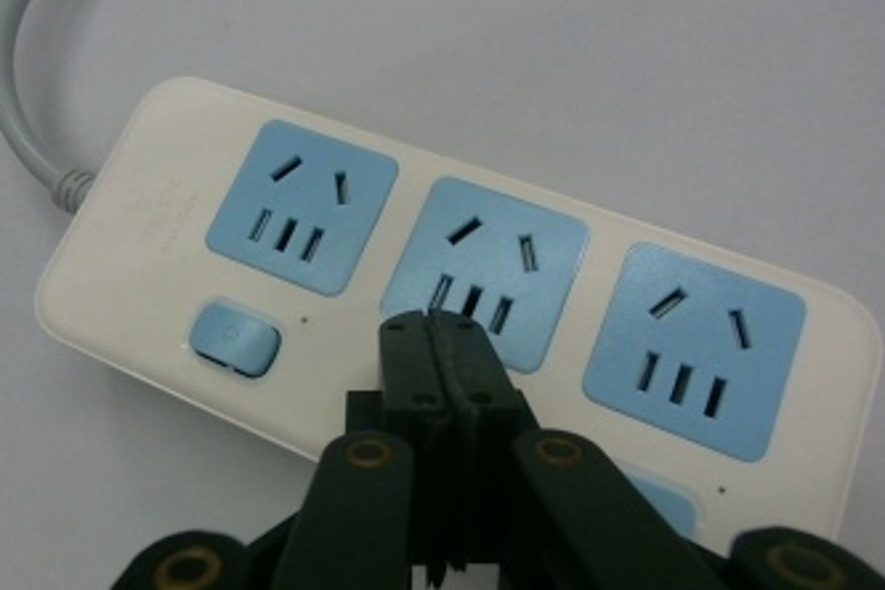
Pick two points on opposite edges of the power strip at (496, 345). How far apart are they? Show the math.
Physical size ~ 16.3 cm
Endpoints: (81, 210), (854, 462)
Apparent size = sqrt((854 - 81)**2 + (462 - 210)**2) = 813 px
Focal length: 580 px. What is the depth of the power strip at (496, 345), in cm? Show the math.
Depth = focal length * physical size / apparent size = 580 * 16.3 / 813 = 11.6 cm
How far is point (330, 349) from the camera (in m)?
0.116
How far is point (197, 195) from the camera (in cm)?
12.9
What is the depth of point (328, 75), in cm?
16.7
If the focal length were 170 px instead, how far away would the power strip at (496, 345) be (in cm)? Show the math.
Depth = focal length * physical size / apparent size = 170 * 16.3 / 813 = 3.4 cm
